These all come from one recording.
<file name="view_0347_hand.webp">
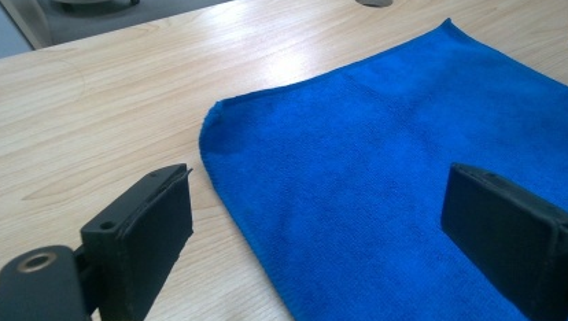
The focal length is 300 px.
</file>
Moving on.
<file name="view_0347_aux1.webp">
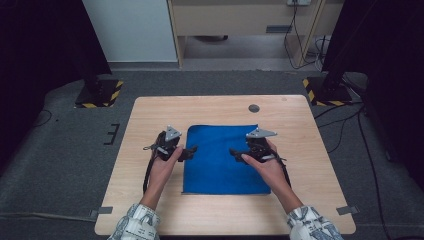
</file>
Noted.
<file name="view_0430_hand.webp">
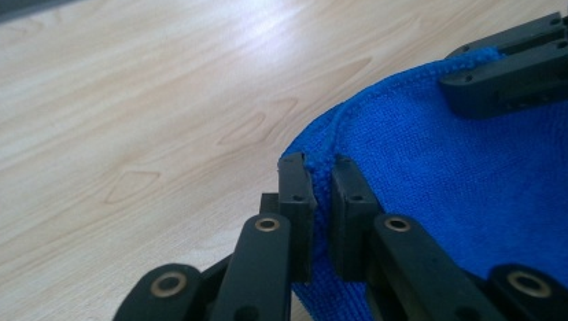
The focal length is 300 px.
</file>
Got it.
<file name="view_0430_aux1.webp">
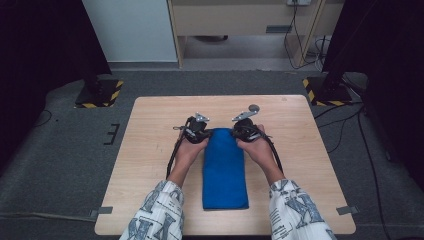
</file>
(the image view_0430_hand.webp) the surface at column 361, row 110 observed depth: 10.7 centimeters.
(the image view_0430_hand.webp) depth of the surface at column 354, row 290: 8.8 centimeters.
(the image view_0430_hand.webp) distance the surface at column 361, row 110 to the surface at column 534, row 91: 6.2 centimeters.
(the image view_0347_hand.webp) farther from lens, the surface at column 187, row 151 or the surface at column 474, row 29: The surface at column 474, row 29.
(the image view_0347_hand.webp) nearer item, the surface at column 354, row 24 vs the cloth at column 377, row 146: The cloth at column 377, row 146.
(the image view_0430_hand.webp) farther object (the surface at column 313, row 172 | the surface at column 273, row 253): The surface at column 313, row 172.
